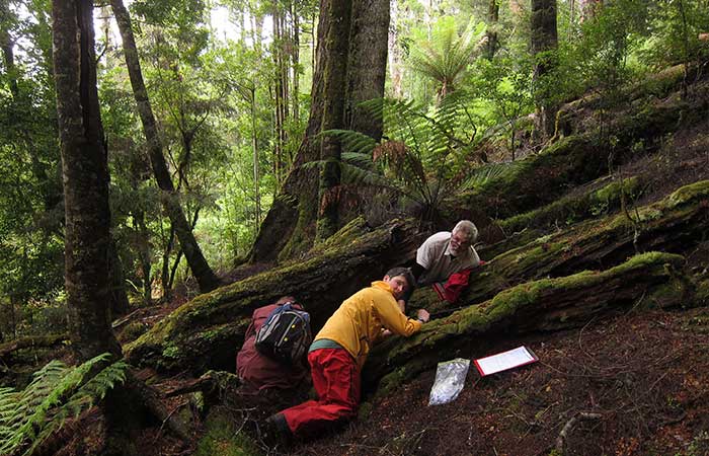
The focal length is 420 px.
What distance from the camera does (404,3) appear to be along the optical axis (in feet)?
78.2

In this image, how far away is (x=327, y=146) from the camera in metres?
6.07

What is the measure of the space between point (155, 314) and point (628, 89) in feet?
25.5

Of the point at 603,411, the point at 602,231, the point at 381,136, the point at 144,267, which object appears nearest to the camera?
the point at 603,411

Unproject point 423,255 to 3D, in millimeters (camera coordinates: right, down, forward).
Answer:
(723, 290, 4391)

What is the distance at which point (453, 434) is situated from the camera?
2.50 m

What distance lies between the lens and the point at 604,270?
138 inches

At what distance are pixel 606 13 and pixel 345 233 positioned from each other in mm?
4476

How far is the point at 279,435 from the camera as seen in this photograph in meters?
3.08

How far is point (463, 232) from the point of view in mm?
3947

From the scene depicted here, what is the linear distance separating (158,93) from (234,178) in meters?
5.47

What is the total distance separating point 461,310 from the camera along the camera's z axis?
3645 mm

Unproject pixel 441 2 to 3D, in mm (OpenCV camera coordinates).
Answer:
(5083, -13227, 24734)

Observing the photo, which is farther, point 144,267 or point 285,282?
point 144,267

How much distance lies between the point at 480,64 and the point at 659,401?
6.62m

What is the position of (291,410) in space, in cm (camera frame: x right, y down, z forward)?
(-47, 136, 313)

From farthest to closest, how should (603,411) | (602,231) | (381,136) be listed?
(381,136) → (602,231) → (603,411)

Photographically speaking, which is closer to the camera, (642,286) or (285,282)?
(642,286)

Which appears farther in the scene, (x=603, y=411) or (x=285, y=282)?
(x=285, y=282)

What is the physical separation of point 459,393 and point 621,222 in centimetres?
212

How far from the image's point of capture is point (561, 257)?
3.73 m

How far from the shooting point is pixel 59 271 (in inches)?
288

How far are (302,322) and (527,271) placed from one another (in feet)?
6.78
